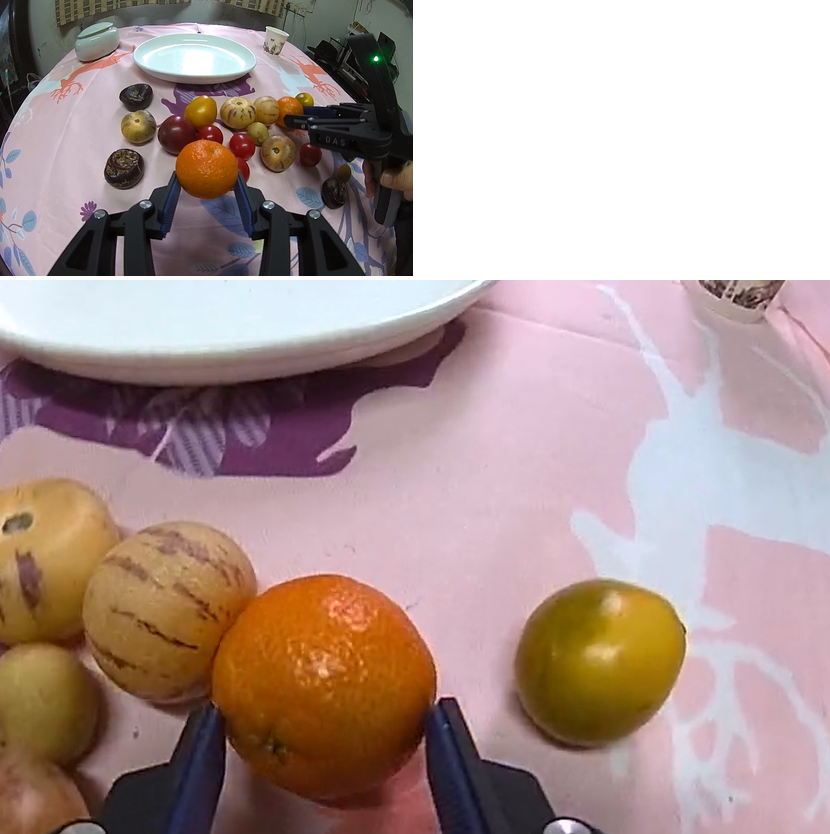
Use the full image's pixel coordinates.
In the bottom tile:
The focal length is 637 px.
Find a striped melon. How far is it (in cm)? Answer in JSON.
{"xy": [168, 610], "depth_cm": 12.6}
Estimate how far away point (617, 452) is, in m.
0.203
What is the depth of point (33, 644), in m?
0.138
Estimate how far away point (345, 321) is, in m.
0.229
